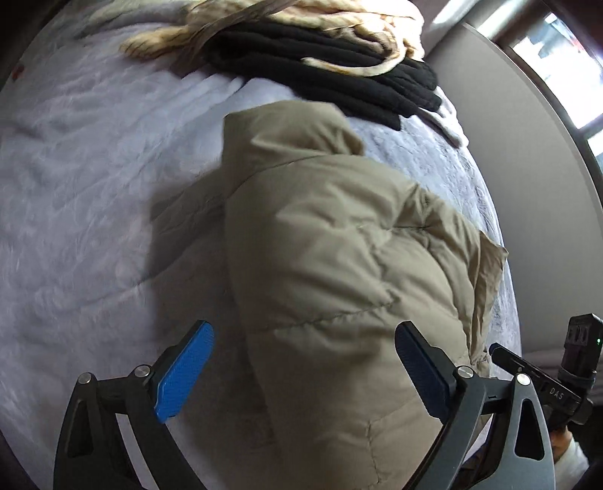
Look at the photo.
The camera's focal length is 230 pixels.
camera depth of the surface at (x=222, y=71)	273 mm
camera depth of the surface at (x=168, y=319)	186 mm
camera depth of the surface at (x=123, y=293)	178 mm
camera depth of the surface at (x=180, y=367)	71 mm
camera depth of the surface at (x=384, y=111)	343 mm
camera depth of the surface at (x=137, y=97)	232 mm
